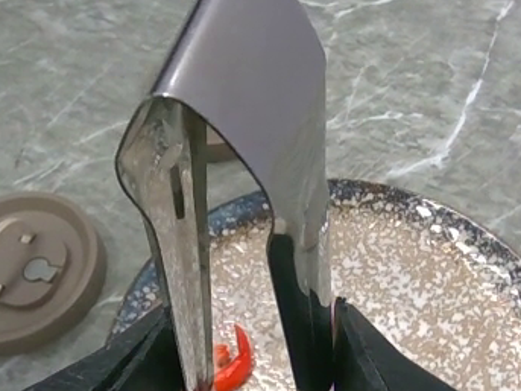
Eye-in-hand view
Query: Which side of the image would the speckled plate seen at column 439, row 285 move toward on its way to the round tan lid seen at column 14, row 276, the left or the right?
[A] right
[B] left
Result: [B] left
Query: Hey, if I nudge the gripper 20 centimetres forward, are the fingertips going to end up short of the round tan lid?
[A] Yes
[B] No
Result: [B] No
